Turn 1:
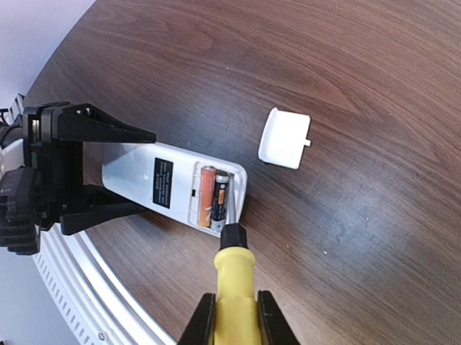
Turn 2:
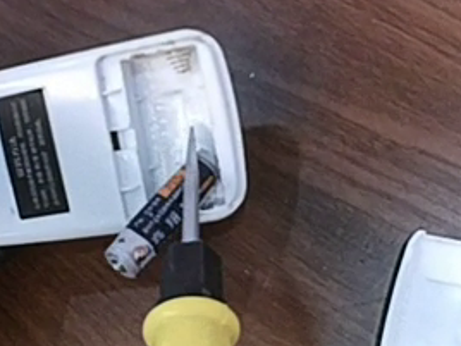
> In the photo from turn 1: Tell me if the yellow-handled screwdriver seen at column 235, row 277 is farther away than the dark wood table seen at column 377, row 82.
No.
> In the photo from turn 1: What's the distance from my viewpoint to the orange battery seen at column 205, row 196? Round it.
7 inches.
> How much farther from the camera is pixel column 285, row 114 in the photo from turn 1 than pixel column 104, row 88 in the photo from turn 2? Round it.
2 inches.
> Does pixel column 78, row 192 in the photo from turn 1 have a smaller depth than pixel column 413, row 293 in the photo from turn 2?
No.
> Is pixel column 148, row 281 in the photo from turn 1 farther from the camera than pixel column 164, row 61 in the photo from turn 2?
Yes.
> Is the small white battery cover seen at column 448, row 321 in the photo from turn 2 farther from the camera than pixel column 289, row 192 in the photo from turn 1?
No.
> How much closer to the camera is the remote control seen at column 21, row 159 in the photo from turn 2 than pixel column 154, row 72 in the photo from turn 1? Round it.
5 inches.
